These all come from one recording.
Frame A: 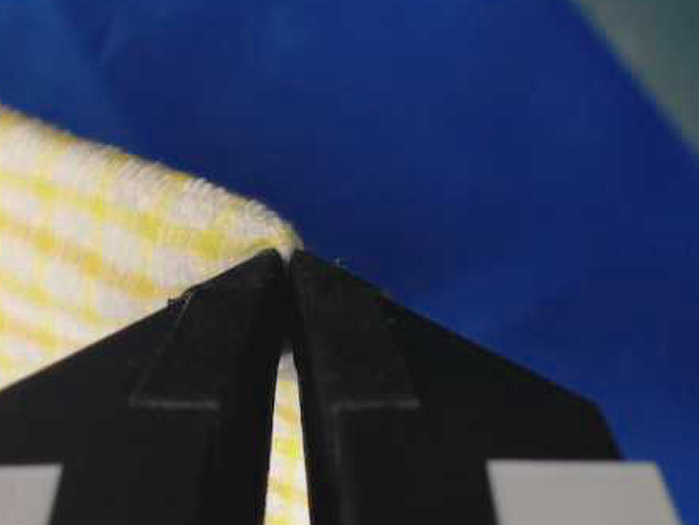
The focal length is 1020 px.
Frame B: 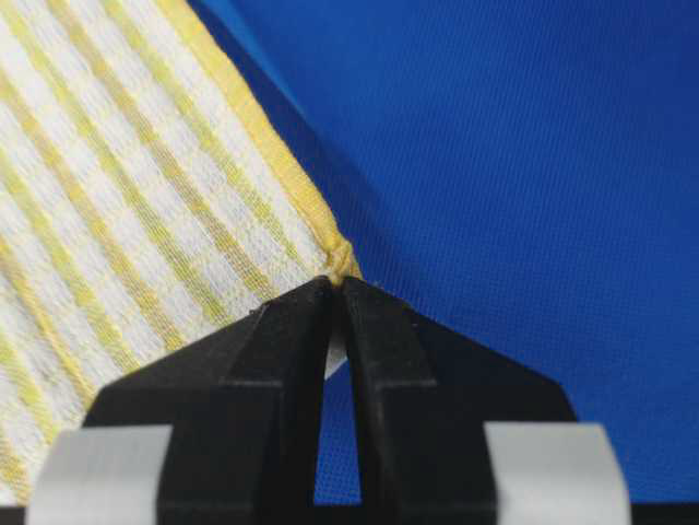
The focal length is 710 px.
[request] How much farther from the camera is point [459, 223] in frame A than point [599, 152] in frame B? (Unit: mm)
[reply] 117mm
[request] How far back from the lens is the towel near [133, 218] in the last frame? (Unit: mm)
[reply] 186mm
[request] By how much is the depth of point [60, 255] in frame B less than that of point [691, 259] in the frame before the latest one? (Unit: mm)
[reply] 123mm
